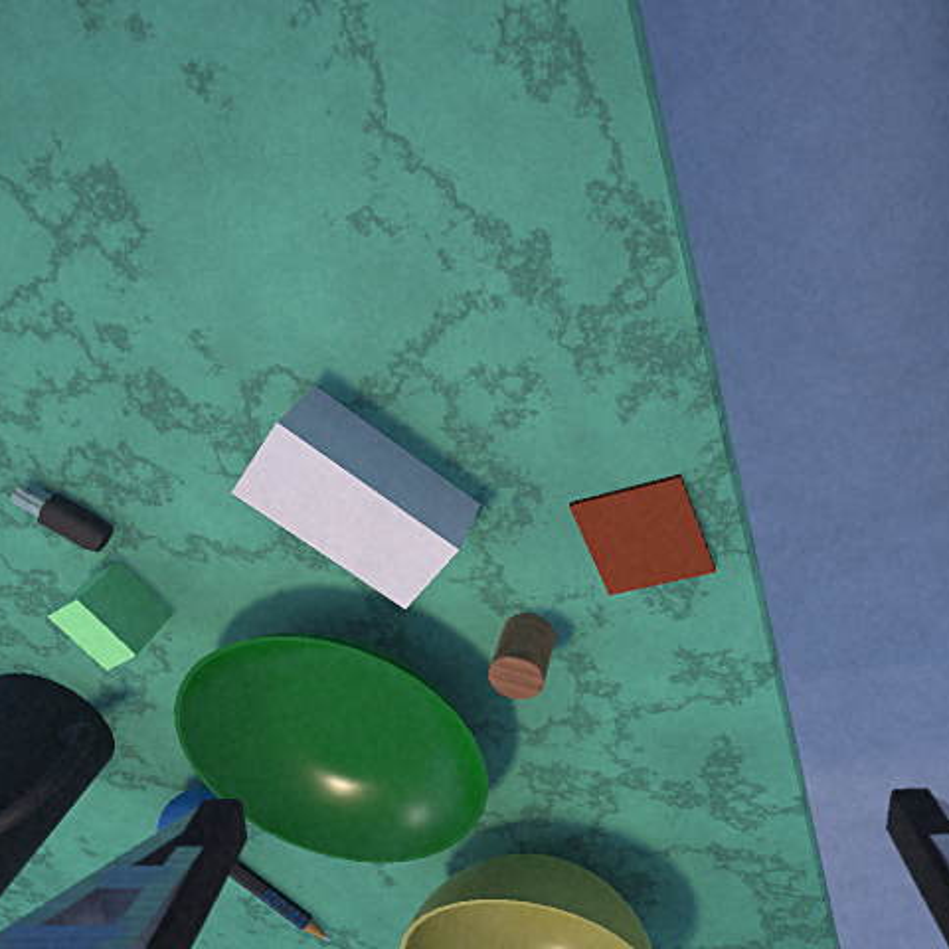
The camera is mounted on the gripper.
The horizontal offset in the image from the tool tip to the plug at <64, 517> is 252 millimeters left.
Along the tool axis, the bowl at <333, 746> sits beyond the tool tip by 309 millimeters.
From the fingertips, the distance to the block at <111, 615> comes to 380 millimeters.
For the fingers to line up with the tile at <643, 534>, the hand should shift 35 millimeters right.
